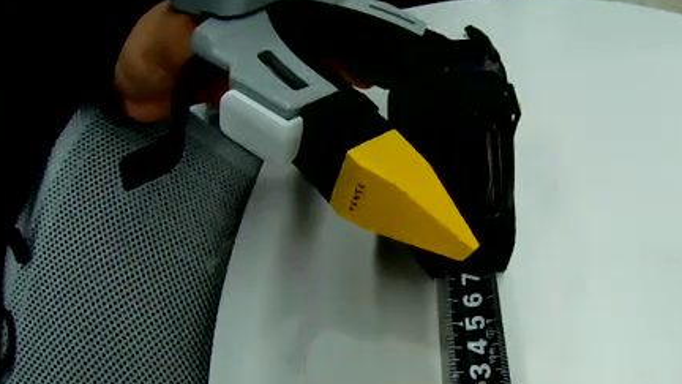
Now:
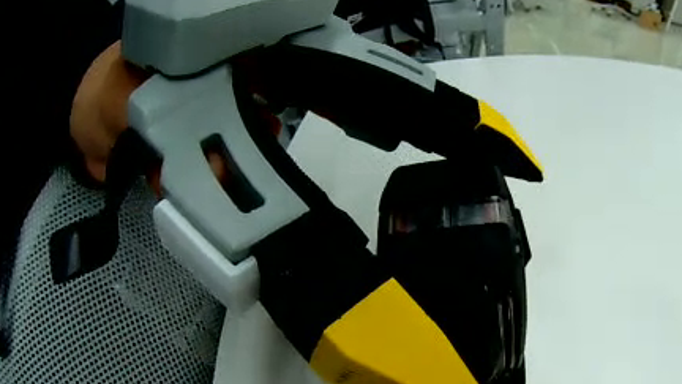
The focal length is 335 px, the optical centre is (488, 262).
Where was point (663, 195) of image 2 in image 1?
[665, 117]
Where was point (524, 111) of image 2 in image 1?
[535, 42]
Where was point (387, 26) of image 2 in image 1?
out of view
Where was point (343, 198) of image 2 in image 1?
hidden
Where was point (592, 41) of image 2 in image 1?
out of view
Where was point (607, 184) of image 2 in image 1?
[609, 103]
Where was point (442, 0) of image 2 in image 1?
out of view
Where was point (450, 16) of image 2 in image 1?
out of view
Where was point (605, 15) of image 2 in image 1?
out of view
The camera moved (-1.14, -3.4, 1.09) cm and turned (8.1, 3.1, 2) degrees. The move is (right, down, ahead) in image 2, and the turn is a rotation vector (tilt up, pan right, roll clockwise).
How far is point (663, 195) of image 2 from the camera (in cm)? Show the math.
In image 1: (665, 117)
Lens distortion: too large to triangulate
Depth by eye ≈ 22.8 cm
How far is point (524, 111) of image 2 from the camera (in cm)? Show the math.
In image 1: (535, 42)
Lens distortion: too large to triangulate
Depth by eye ≈ 30.2 cm
